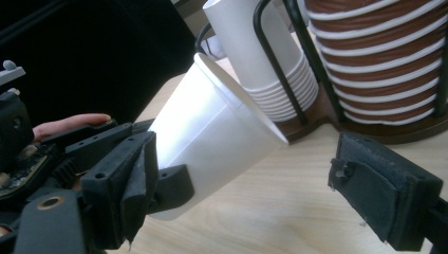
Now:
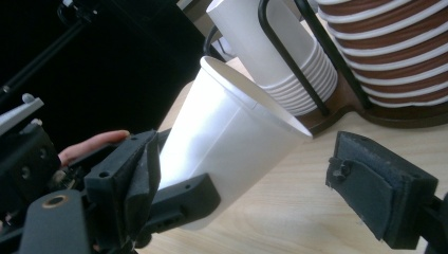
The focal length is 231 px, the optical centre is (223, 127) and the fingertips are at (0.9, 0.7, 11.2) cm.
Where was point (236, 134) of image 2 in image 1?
[219, 131]
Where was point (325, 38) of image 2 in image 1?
[312, 51]
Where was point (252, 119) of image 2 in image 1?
[235, 117]
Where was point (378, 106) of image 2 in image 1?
[351, 121]
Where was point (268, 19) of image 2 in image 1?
[262, 25]
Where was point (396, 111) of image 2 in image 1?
[366, 127]
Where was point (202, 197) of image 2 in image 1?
[177, 187]
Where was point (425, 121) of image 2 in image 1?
[390, 138]
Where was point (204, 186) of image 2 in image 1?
[180, 177]
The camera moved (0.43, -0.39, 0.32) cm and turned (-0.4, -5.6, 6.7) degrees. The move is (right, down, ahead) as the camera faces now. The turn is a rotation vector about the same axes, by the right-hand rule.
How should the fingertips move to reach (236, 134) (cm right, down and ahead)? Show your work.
Same point in image 1: (219, 131)
Lens distortion: small
With the camera's turn undone = (219, 131) rotated by (0.4, 5.6, -6.7) degrees = (242, 129)
Parallax in x = 242 − 236 = 6 px, too small to triangulate
Depth ≈ 11.0 cm
Right of the camera = (x − centre x) × depth / focal length = (236 − 223) × 11.0 / 231 = 0.6 cm
Down from the camera = (y − centre y) × depth / focal length = (134 − 127) × 11.0 / 231 = 0.3 cm
Offset = (right, down, depth) − fingertips = (0.6, 0.3, 11.0) − (0.9, 0.7, 11.2) = (-0.3, -0.4, -0.2) cm
Is that point where the fingertips would close? yes
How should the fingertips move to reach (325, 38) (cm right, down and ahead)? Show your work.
Same point in image 1: (312, 51)
Lens distortion: small
With the camera's turn undone = (312, 51) rotated by (0.4, 5.6, -6.7) degrees = (329, 34)
Parallax in x = 329 − 325 = 4 px, too small to triangulate
Depth ≈ 15.7 cm
Right of the camera = (x − centre x) × depth / focal length = (325 − 223) × 15.7 / 231 = 6.9 cm
Down from the camera = (y − centre y) × depth / focal length = (38 − 127) × 15.7 / 231 = -6.0 cm
Offset = (right, down, depth) − fingertips = (6.9, -6.0, 15.7) − (0.9, 0.7, 11.2) = (6.0, -6.7, 4.5) cm
Is that point where the fingertips would close? no
